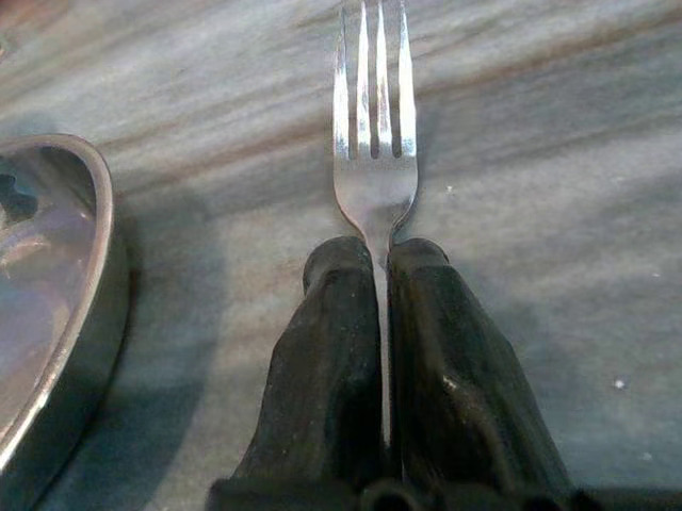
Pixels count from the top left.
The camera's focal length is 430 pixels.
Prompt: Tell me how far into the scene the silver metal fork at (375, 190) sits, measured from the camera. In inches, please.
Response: 4.7 inches or so.

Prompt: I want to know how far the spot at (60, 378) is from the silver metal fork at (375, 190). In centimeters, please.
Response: Best guess: 8.4 centimeters.

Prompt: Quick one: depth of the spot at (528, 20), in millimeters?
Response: Looks like 129 millimeters.

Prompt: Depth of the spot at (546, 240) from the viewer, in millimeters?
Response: Somewhere near 89 millimeters.

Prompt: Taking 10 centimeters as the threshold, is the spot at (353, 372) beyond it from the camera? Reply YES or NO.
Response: NO.

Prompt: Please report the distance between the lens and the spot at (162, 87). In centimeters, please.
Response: Around 18.9 centimeters.

